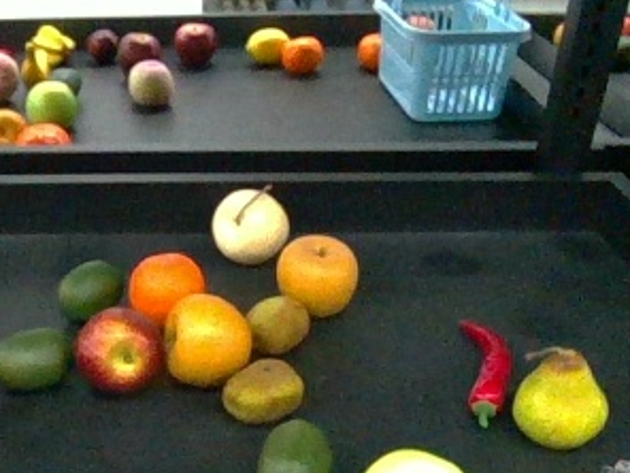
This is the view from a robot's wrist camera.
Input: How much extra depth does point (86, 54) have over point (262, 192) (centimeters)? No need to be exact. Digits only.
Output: 90
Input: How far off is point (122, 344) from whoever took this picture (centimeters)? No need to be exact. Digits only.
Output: 74
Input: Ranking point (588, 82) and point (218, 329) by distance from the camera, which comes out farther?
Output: point (588, 82)
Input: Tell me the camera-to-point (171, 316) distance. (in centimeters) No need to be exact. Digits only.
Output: 78
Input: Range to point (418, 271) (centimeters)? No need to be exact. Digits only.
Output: 101
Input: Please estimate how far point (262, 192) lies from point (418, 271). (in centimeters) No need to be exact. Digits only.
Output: 20
